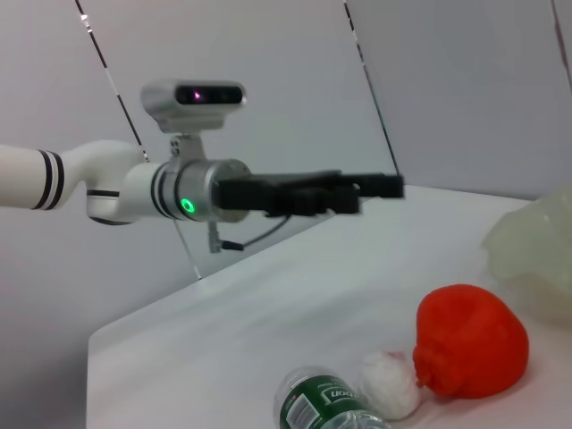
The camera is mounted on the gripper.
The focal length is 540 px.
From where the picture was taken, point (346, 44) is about 93.5 centimetres away.
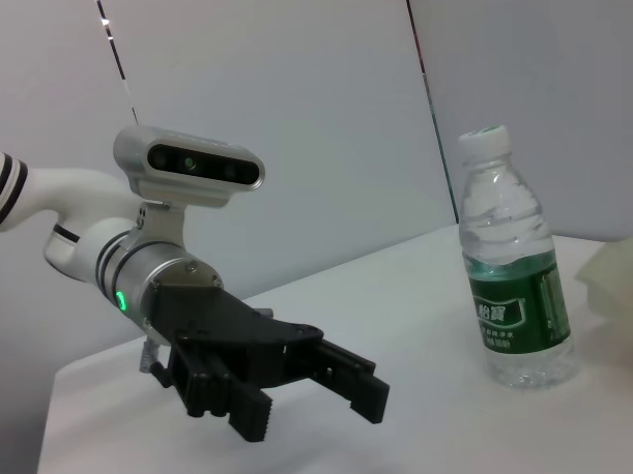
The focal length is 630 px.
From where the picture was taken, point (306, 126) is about 86.1 centimetres away.
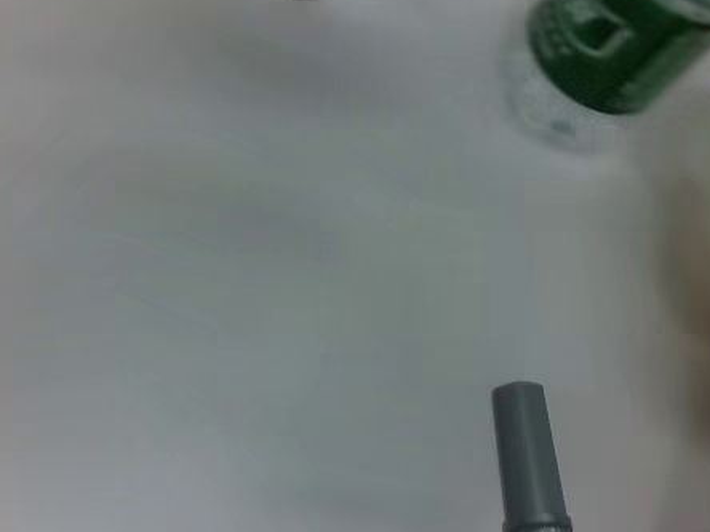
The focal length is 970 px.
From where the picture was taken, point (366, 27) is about 38.2 centimetres away.
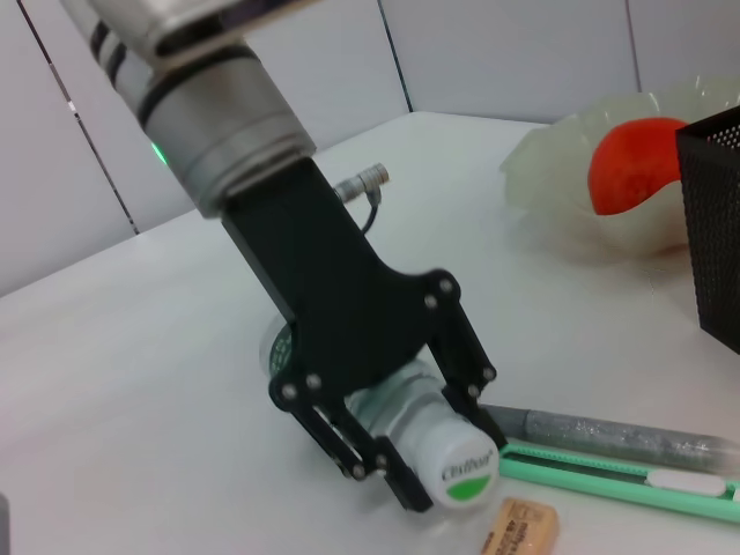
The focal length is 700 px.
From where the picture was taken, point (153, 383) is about 50.4 centimetres away.
